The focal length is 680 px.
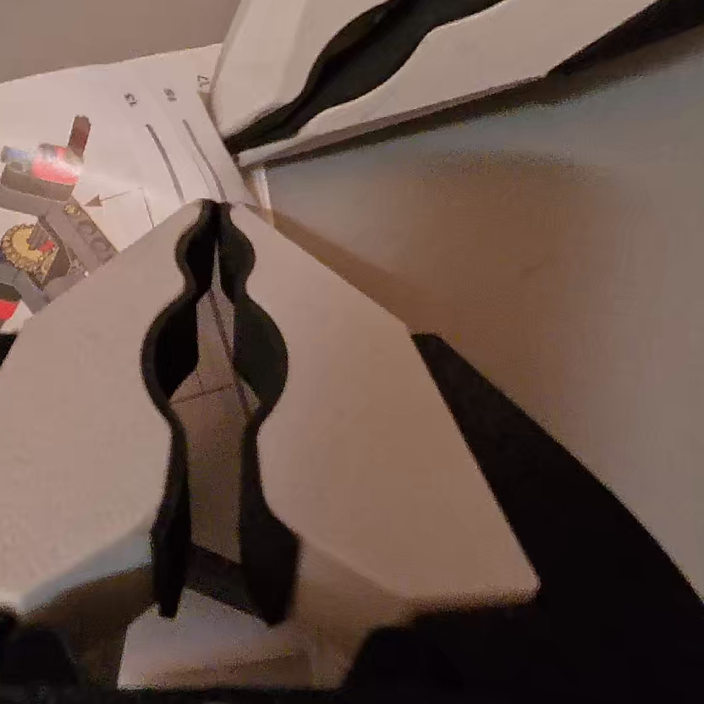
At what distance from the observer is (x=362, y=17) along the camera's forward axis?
112 millimetres

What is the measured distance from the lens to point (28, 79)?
14.1cm

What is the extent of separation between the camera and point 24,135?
14.1cm

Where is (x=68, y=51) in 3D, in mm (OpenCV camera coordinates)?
(-66, -70, 142)

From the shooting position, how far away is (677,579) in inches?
3.00

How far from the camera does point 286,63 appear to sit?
0.116m

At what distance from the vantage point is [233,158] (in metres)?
0.141

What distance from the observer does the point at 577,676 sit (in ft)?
0.219

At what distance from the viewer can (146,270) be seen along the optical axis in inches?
4.12

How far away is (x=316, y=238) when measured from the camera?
0.152 metres
